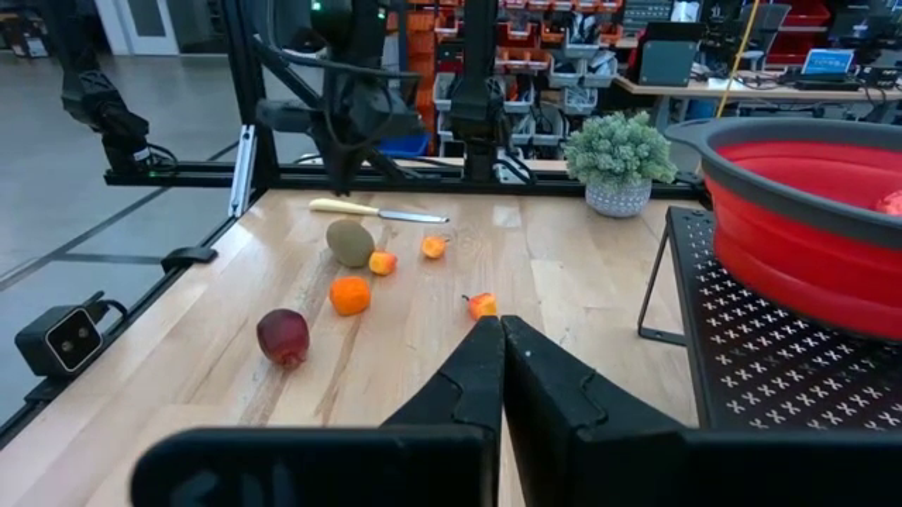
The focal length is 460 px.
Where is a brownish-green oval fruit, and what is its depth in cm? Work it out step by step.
Pixel: (348, 240)
Opposite edges: (331, 224), (367, 260)
Size in pixels = sqrt((367 - 331)^2 + (260 - 224)^2) = 51 px
Real size: about 6.4 cm
Depth = focal length * real size / size in pixels = 460 * 6.4 / 51 = 57.7 cm
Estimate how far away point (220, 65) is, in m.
5.34
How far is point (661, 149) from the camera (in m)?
0.63
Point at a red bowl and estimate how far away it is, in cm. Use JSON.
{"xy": [799, 173], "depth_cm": 33.2}
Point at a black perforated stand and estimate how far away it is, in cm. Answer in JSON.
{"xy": [787, 373], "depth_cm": 22.1}
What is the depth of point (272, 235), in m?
0.63
